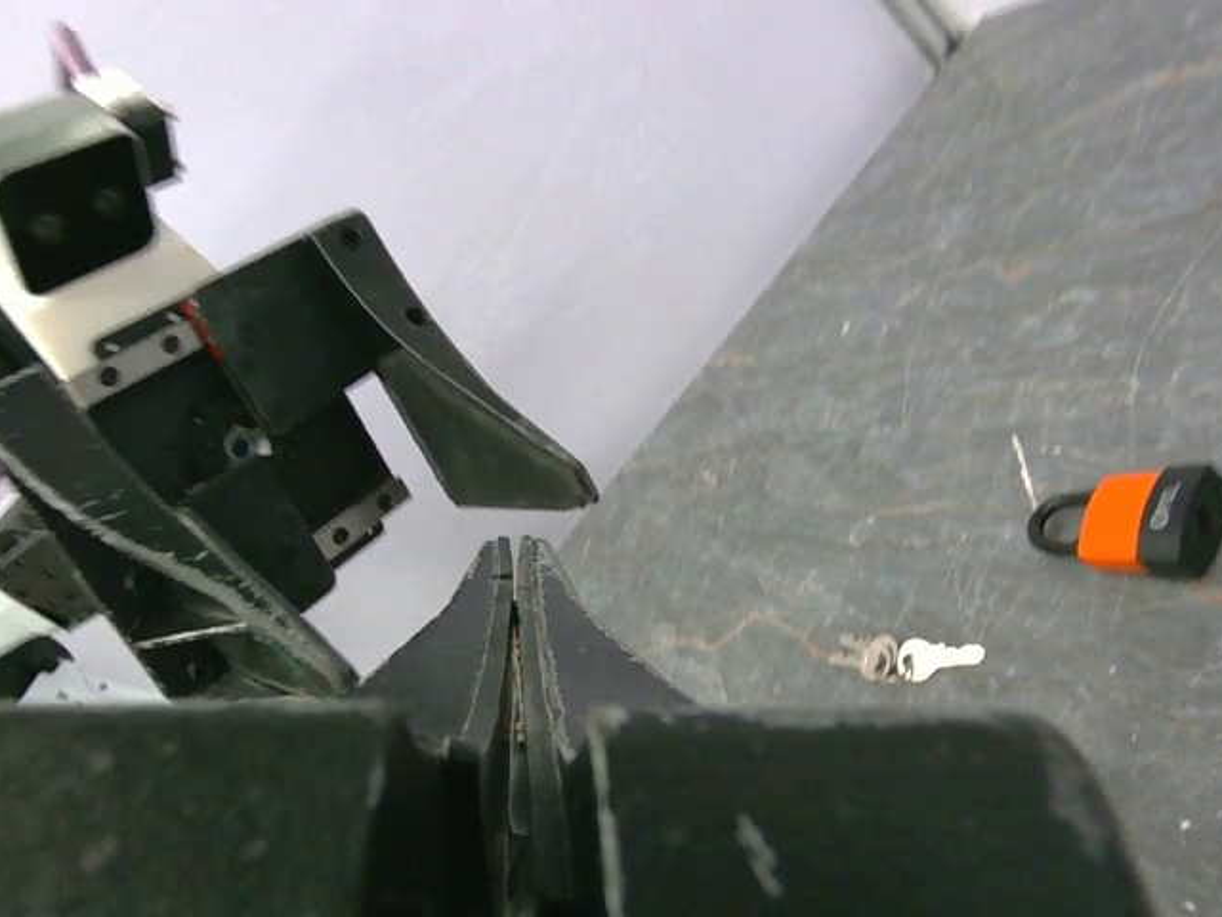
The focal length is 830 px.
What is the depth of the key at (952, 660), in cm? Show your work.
Real size: about 3.8 cm
Opposite edges: (898, 660), (982, 660)
Size in the image = 982 - 898 = 84 px
Depth = focal length * real size / size in the image = 830 * 3.8 / 84 = 37.5 cm
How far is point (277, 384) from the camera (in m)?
0.252
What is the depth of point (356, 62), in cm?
68.4
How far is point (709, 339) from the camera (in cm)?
82.9
